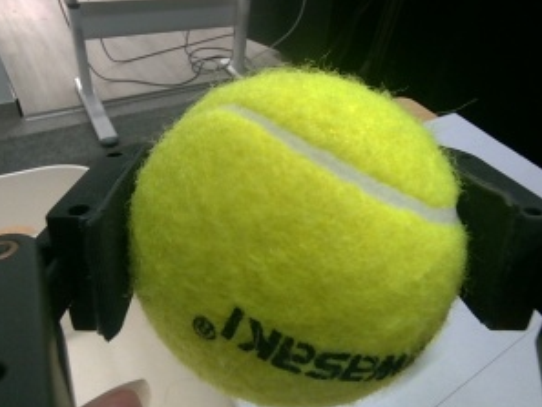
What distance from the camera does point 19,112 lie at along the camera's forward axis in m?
1.591

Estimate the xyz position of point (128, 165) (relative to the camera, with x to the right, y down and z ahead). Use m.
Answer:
(-0.035, -0.009, 0.095)

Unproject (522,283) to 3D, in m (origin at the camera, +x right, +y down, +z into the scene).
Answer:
(0.052, 0.017, 0.082)

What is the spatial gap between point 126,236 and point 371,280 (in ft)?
0.177

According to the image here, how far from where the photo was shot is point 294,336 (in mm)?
70

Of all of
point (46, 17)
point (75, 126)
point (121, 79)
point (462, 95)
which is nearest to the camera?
point (462, 95)

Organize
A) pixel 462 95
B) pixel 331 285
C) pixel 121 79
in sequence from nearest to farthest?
pixel 331 285, pixel 462 95, pixel 121 79

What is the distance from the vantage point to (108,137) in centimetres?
153.2

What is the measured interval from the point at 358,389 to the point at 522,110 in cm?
136.6

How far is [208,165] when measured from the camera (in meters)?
0.073

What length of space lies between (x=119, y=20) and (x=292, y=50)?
2.809ft

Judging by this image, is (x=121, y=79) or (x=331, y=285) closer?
(x=331, y=285)

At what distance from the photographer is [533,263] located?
81 millimetres

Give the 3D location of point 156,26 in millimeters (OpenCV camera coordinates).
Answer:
(-509, -783, 1731)

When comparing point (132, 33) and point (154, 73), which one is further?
point (154, 73)

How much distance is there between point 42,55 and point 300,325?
2.415m

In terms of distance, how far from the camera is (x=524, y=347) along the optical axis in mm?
360

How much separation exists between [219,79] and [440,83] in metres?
1.135

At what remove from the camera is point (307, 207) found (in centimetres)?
6.8

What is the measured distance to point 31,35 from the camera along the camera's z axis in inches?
84.81

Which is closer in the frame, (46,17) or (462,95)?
(462,95)

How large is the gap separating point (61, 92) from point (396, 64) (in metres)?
1.478

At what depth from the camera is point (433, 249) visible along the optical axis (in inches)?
2.88
